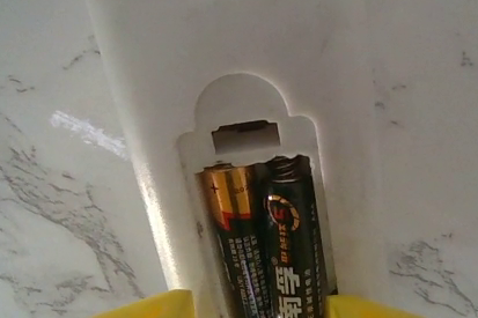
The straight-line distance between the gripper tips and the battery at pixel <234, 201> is 0.025 m.
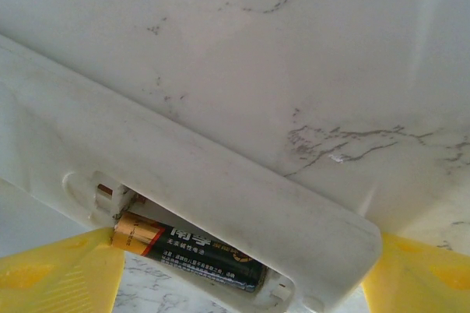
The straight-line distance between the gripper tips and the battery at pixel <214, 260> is 0.012 m.
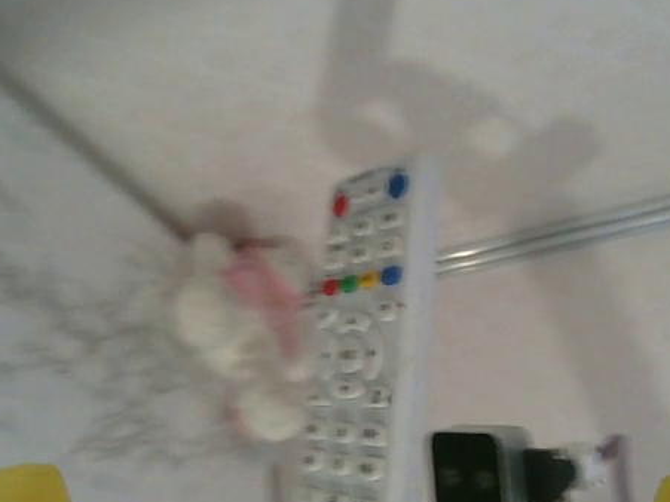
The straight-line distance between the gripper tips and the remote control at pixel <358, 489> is 0.094 m.
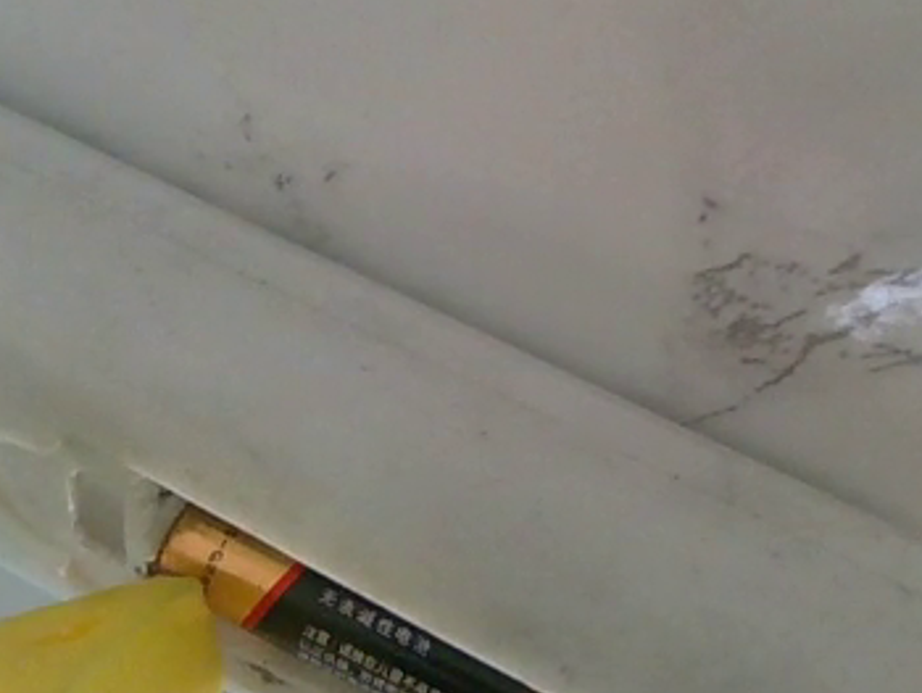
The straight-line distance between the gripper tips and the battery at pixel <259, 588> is 0.030 m.
